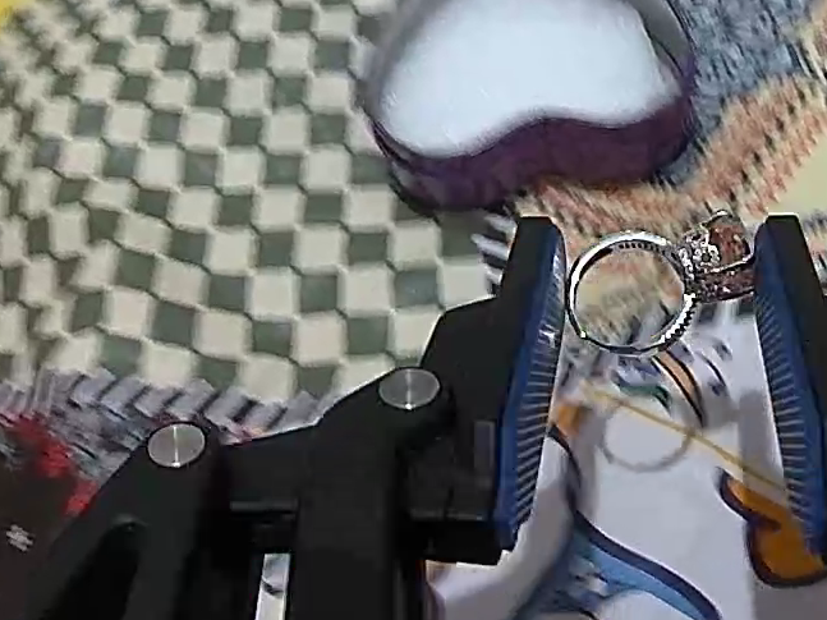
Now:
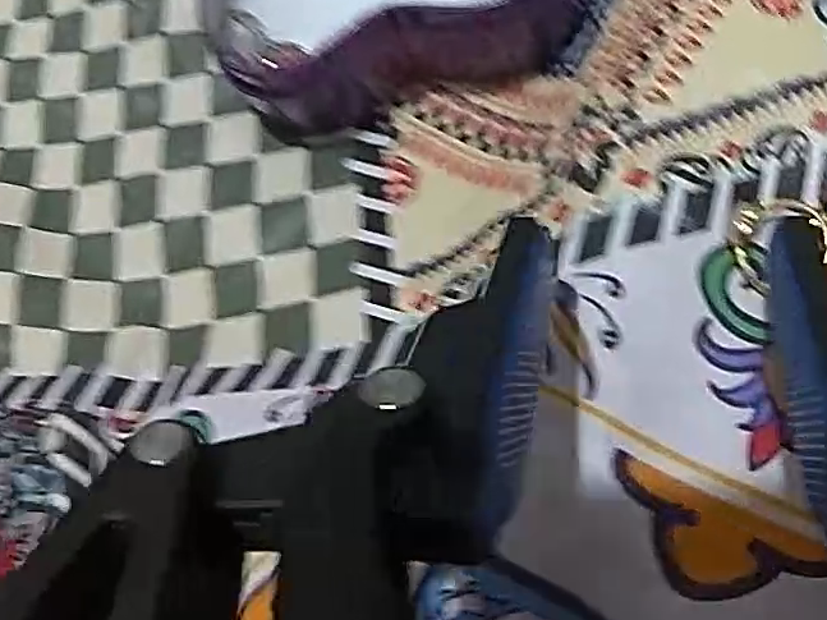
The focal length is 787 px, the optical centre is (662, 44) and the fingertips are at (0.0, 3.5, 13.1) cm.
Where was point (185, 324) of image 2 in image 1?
[316, 359]
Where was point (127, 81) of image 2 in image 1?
[268, 144]
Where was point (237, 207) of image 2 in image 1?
[371, 267]
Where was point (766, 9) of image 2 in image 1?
out of view
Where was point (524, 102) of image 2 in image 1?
[634, 206]
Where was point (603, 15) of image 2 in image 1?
[705, 141]
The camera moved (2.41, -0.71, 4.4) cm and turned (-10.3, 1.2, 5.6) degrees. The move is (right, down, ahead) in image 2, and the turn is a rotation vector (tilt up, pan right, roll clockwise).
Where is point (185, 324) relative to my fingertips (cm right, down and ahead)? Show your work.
In image 1: (316, 359)
Lens distortion: too large to triangulate
Depth ≈ 16.0 cm
Right of the camera ≈ -11.8 cm
Down from the camera ≈ 6.9 cm
From the fingertips = (right, down, depth) − fingertips = (-11.8, 6.9, 16.0) − (0.0, 3.5, 13.1) = (-11.8, 3.4, 2.9) cm
Between the fingers? no
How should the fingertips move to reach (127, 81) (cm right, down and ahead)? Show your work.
In image 1: (268, 144)
Lens distortion: too large to triangulate
Depth ≈ 19.3 cm
Right of the camera ≈ -15.8 cm
Down from the camera ≈ 1.1 cm
From the fingertips = (right, down, depth) − fingertips = (-15.8, 1.1, 19.3) − (0.0, 3.5, 13.1) = (-15.8, -2.4, 6.2) cm
Between the fingers? no
